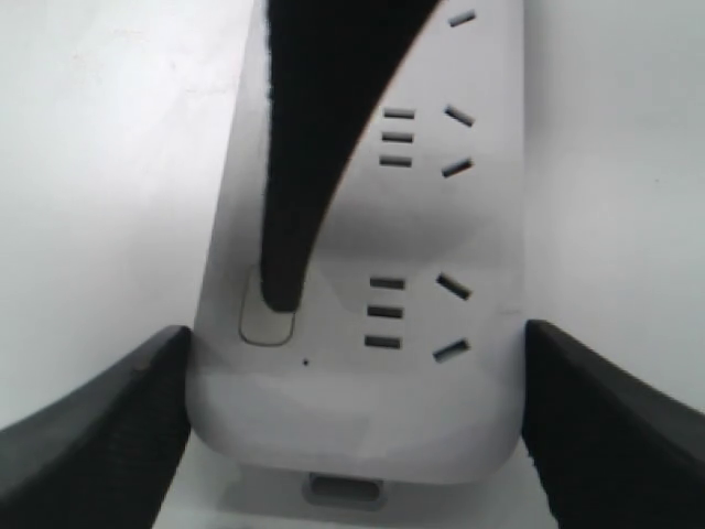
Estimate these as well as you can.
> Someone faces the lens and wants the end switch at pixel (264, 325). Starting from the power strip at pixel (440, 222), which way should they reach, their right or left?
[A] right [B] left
[A]
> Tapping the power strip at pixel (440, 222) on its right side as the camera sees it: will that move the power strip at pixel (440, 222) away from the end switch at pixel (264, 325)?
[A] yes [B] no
[B]
